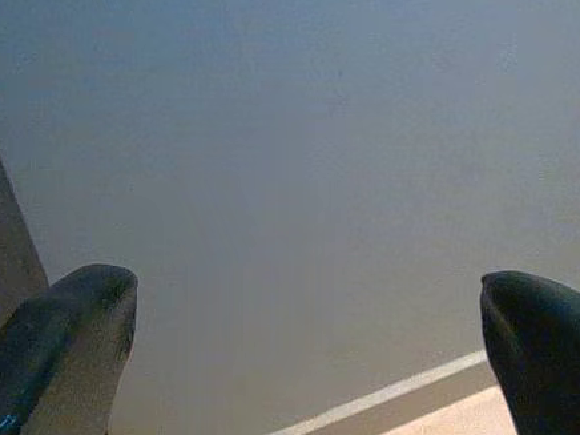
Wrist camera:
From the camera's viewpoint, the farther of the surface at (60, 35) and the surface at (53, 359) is the surface at (60, 35).
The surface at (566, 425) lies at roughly 7 centimetres from the camera.
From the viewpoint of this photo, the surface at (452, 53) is 58 centimetres away.
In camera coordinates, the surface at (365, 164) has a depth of 61 centimetres.
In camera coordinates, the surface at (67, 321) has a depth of 7 centimetres.
